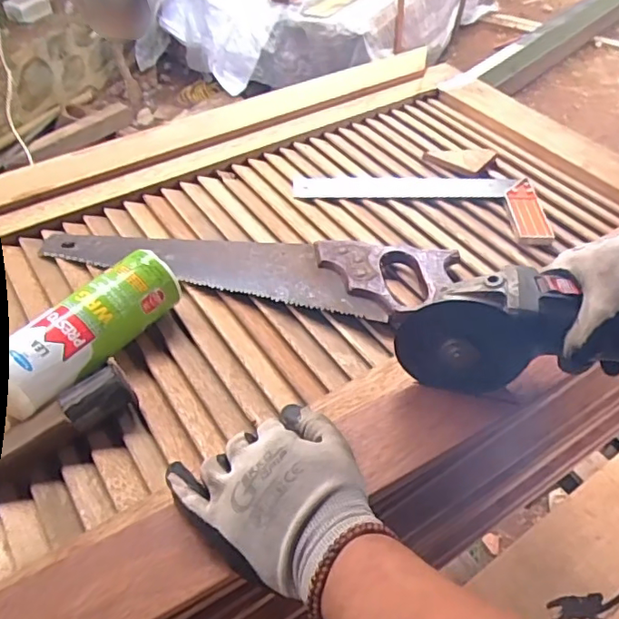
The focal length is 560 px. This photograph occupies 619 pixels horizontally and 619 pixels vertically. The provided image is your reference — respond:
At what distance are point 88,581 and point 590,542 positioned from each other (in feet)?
3.456

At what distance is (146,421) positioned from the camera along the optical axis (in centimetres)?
49.7

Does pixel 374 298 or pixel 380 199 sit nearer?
pixel 374 298

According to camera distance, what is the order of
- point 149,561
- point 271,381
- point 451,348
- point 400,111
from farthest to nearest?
point 400,111 > point 271,381 > point 451,348 > point 149,561

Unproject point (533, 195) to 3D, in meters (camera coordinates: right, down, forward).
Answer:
(0.282, -0.144, 0.708)

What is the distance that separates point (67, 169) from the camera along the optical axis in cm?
71.3

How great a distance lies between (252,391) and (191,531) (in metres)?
0.159

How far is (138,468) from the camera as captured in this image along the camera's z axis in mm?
470

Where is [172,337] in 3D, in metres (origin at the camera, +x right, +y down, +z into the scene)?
(-0.136, 0.028, 0.558)

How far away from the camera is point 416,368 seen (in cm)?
45.6

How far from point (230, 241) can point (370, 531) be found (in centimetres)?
39.9

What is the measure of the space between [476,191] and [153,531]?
21.62 inches

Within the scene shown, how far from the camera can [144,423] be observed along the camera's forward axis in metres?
0.496

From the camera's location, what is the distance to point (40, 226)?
2.191 feet

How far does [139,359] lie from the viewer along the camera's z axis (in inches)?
21.31

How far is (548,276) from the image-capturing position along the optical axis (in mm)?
437

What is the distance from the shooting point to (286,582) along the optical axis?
13.69 inches

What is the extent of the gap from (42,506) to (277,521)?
8.30 inches

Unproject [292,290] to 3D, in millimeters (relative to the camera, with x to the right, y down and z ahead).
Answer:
(-18, -19, 588)

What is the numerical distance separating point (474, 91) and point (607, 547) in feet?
2.941

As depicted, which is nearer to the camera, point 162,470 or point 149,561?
point 149,561

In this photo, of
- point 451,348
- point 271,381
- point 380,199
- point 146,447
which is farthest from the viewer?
point 380,199

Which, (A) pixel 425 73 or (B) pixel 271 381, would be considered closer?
(B) pixel 271 381
